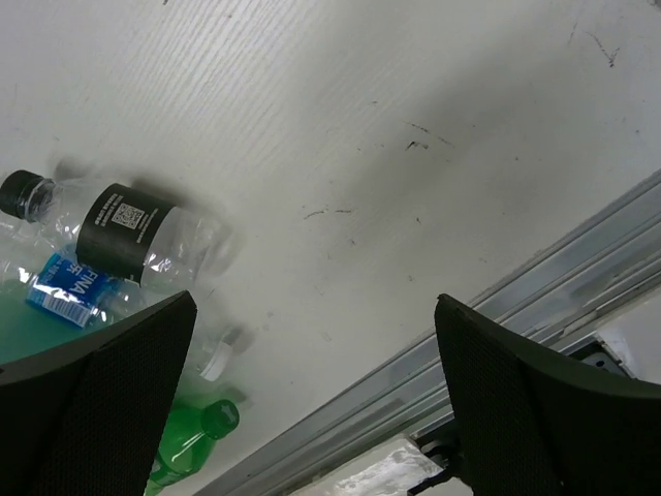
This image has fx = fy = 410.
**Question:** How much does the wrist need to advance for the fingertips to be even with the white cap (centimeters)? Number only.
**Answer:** 6.9

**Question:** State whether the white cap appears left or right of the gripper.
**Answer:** left

